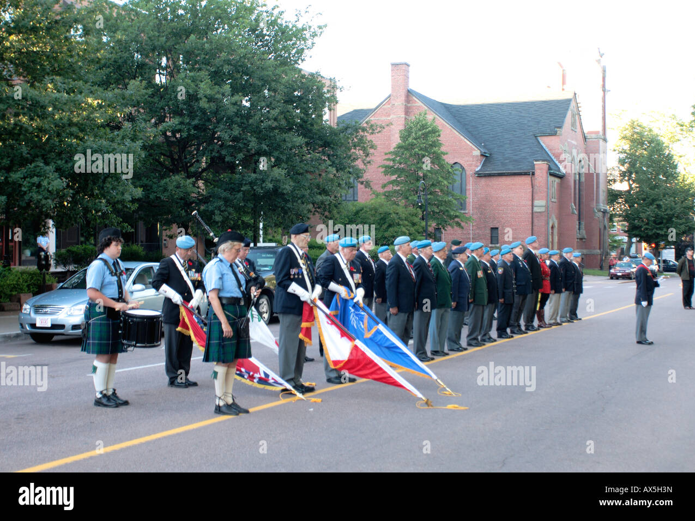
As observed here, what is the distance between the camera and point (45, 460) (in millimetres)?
5599

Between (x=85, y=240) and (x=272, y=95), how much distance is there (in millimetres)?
8192

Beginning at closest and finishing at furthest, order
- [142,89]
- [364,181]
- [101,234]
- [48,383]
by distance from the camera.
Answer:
[101,234] → [48,383] → [142,89] → [364,181]

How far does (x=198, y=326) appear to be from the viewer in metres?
8.74

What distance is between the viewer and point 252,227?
89.2 feet

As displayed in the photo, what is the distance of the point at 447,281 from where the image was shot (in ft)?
39.4

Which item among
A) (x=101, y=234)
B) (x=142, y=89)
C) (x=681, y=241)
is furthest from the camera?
(x=681, y=241)

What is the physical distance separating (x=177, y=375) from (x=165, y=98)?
16.2 meters

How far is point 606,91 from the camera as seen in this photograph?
72515 mm

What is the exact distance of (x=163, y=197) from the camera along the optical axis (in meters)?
23.1

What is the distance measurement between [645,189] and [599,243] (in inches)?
255

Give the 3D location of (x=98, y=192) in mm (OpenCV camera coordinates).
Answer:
(-6277, -1724, 17217)

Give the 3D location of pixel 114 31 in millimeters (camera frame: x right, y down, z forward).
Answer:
(-7928, -7788, 23275)

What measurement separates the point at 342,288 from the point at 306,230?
3.18ft

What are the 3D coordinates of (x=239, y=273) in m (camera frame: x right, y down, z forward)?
(-1.17, 0.14, 7.39)

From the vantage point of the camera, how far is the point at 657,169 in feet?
215

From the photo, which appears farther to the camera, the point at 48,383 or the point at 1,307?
the point at 1,307

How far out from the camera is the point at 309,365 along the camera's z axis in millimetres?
10850

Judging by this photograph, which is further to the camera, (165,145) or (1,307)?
(165,145)

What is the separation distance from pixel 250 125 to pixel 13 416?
17510 mm

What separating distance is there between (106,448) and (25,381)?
13.3 feet

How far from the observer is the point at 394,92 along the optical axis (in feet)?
186

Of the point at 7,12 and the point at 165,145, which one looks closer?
the point at 7,12
